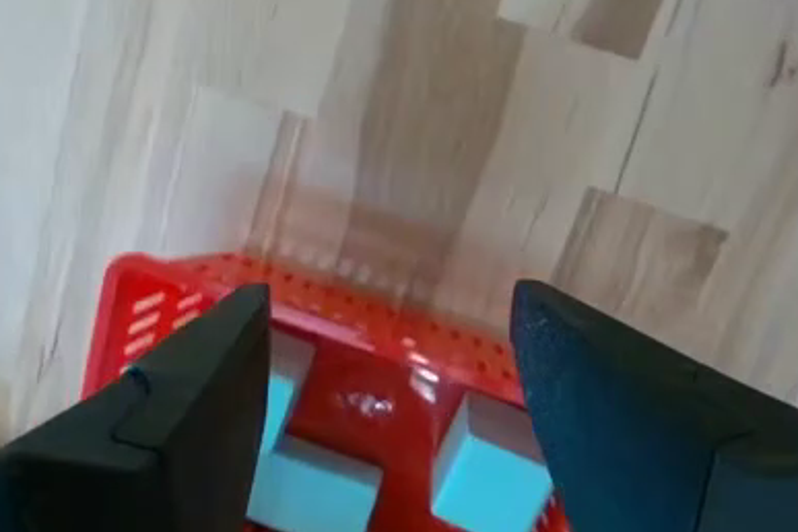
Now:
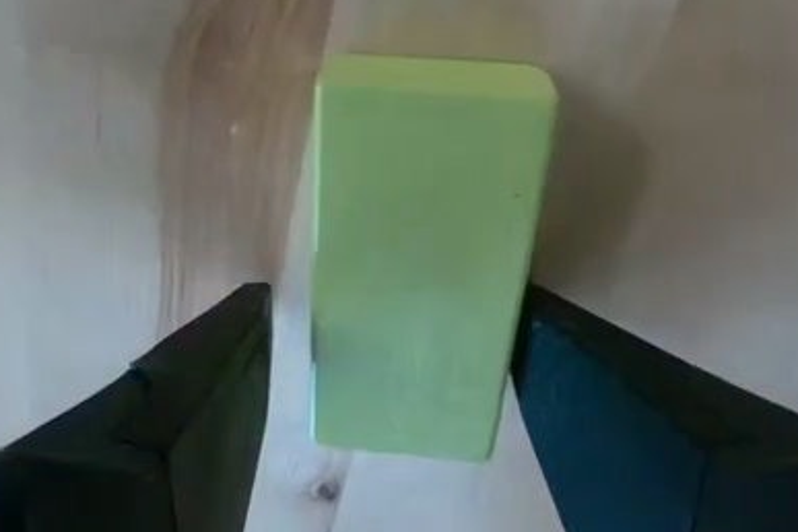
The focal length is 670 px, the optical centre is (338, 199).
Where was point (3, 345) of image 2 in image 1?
out of view
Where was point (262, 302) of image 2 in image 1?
on the gripper
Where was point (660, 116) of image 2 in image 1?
out of view
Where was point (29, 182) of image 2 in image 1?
out of view
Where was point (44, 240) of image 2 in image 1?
out of view
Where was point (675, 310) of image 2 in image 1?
out of view
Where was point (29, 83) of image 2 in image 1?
out of view
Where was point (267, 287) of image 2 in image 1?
on the gripper
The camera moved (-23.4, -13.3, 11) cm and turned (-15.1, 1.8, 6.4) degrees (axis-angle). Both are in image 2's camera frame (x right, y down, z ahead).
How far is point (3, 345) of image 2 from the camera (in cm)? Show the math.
Same point in image 1: out of view, so can't triangulate
Depth: about 12.3 cm
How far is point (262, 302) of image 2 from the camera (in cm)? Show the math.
Same point in image 1: it moves with the camera, so can't triangulate
Depth: about 9.7 cm
